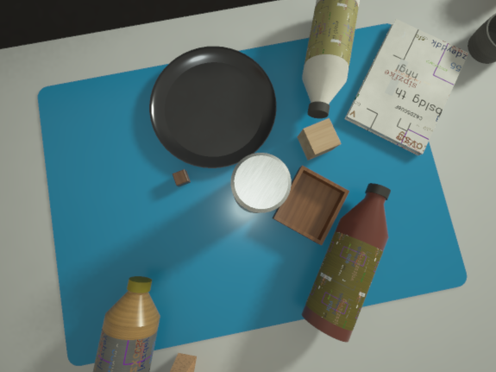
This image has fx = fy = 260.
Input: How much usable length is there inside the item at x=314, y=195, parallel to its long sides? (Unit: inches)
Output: 3 inches
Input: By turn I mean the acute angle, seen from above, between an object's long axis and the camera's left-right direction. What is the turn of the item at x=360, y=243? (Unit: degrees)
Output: 66°
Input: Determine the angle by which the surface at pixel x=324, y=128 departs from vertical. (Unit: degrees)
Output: 90°
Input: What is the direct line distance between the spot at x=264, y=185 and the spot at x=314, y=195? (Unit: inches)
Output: 6 inches
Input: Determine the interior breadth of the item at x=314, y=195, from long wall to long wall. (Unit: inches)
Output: 3 inches
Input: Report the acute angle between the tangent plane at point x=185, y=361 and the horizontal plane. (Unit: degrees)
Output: 90°
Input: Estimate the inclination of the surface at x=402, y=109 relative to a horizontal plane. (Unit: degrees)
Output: 0°
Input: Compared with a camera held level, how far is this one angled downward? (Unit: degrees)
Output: 84°
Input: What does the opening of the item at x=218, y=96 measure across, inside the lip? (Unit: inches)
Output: 8 inches
